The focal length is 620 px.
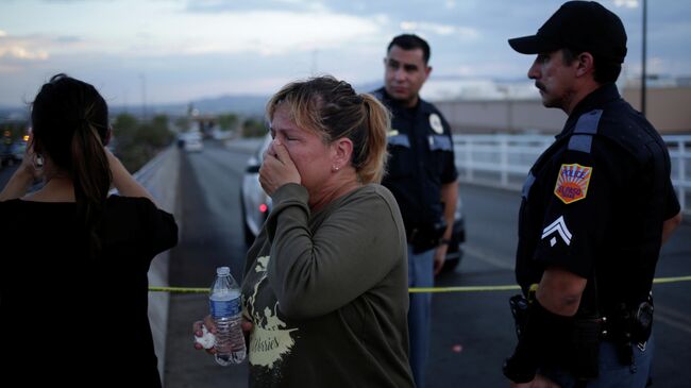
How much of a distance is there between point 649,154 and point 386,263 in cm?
98

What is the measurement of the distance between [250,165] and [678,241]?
254 inches

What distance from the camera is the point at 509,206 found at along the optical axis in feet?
44.7

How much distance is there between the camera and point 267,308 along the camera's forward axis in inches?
78.7

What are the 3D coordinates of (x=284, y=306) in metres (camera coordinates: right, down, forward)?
(-0.17, 0.32, 1.76)

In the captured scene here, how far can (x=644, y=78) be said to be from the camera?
58.9ft

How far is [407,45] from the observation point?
14.4 ft

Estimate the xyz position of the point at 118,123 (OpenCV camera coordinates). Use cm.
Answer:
(-176, -54, 484)

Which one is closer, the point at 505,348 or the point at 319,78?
the point at 319,78

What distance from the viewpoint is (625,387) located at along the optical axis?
2.21m

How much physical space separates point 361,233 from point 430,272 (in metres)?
2.40

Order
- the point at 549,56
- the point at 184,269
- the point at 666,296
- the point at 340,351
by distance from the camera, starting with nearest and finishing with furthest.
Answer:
1. the point at 340,351
2. the point at 549,56
3. the point at 666,296
4. the point at 184,269

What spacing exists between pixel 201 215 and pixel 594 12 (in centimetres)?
1281

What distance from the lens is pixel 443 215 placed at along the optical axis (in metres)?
4.56

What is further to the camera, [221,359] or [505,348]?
[505,348]

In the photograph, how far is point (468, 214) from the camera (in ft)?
42.0

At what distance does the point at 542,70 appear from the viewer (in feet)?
7.79

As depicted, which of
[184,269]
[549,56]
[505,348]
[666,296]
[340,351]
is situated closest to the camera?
[340,351]

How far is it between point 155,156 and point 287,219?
13113 millimetres

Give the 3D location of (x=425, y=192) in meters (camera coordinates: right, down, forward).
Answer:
(0.52, -0.01, 4.00)

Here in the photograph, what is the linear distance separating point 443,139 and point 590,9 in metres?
2.02

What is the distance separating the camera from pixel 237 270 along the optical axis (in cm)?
825

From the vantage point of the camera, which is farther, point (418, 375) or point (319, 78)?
point (418, 375)
